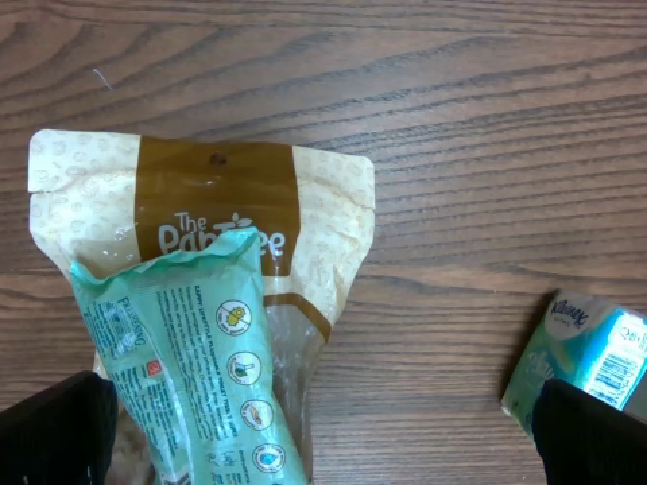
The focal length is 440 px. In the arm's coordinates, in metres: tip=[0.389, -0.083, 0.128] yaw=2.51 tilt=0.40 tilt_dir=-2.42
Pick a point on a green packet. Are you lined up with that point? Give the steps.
Green packet: pixel (174, 314)
Going straight down, the gripper lands at: (297, 303)
Error right in the picture ≈ -0.046 m
Error up in the picture ≈ 0.004 m
Picture right, in the arm's axes = (cos(yaw), sin(yaw)) = (cos(2.51), sin(2.51)) = (-0.807, 0.590)
Picture up, in the arm's axes = (-sin(yaw), cos(yaw)) = (-0.590, -0.807)
Move = error right × picture right + error up × picture up = -0.046 × (-0.807, 0.590) + 0.004 × (-0.590, -0.807) = (0.035, -0.030) m
Goal = tip + move = (0.389, -0.083) + (0.035, -0.030) = (0.424, -0.113) m
Distance to move = √(0.035² + (-0.030)²) = 0.046 m
Lined up (within 0.02 m)? 0.046 ≥ 0.02, so no
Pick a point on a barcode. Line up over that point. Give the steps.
Barcode: pixel (618, 372)
Going straight down, the gripper lands at: (297, 303)
Error right in the picture ≈ 0.139 m
Error up in the picture ≈ -0.028 m
Picture right, in the arm's axes = (cos(yaw), sin(yaw)) = (cos(2.51), sin(2.51)) = (-0.807, 0.590)
Picture up, in the arm's axes = (-sin(yaw), cos(yaw)) = (-0.590, -0.807)
Move = error right × picture right + error up × picture up = 0.139 × (-0.807, 0.590) + (-0.028) × (-0.590, -0.807) = (-0.096, 0.105) m
Goal = tip + move = (0.389, -0.083) + (-0.096, 0.105) = (0.293, 0.022) m
Distance to move = √((-0.096)² + 0.105²) = 0.142 m
Lined up to begin with (within 0.02 m)? 0.142 ≥ 0.02, so no
